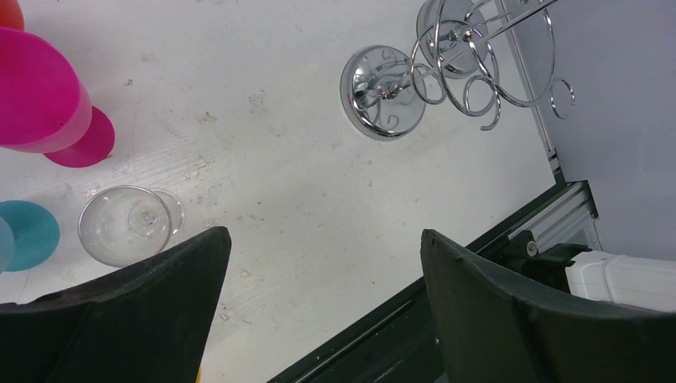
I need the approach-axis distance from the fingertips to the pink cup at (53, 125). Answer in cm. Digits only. 10.9
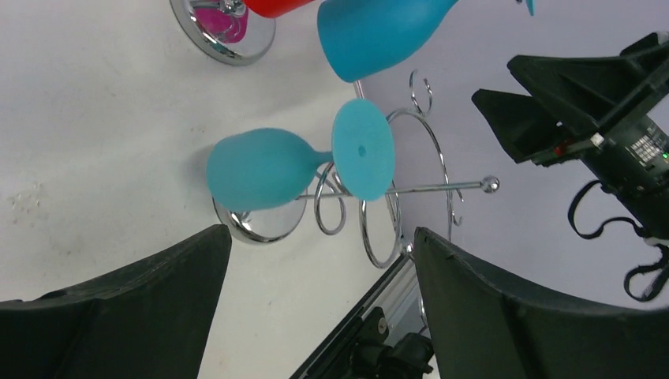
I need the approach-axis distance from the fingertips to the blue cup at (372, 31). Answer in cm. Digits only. 21.0
